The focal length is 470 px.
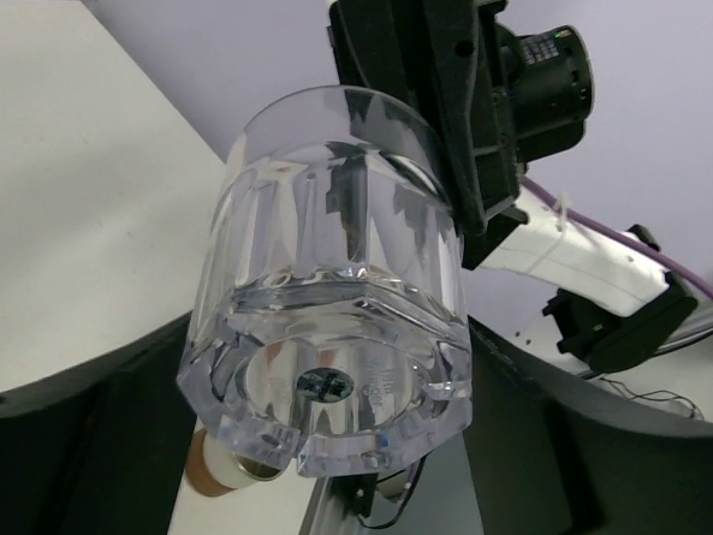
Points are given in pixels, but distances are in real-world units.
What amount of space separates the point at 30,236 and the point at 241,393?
462mm

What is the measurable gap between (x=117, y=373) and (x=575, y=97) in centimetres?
26.7

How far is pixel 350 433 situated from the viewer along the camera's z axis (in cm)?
11.2

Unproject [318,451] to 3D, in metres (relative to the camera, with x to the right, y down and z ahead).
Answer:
(-0.009, 0.044, 0.114)

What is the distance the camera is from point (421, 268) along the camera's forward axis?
0.106 m

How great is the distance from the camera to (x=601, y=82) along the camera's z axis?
2.164 ft

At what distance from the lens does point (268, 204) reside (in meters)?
0.112

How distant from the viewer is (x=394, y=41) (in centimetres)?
18.3

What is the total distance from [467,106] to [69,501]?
0.500ft

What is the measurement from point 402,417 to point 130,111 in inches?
27.31

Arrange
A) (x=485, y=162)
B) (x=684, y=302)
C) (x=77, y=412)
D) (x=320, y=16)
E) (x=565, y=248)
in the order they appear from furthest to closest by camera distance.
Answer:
(x=320, y=16) > (x=684, y=302) > (x=565, y=248) > (x=485, y=162) > (x=77, y=412)

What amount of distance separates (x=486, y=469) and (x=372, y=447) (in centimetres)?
2.7

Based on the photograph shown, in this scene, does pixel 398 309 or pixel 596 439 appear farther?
pixel 398 309

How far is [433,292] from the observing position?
0.342 feet

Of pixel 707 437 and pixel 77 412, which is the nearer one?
pixel 707 437

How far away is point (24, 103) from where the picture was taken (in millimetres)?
524

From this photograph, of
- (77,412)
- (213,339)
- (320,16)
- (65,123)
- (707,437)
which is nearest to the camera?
(707,437)

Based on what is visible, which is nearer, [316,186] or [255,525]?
[316,186]

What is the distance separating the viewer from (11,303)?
16.07 inches

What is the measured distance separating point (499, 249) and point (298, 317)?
28.3cm

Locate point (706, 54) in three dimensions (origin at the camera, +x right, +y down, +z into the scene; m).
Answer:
(0.463, -0.282, 0.623)

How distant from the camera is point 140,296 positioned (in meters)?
0.520

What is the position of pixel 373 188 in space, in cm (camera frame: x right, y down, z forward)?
(0.4, -1.9, 11.3)
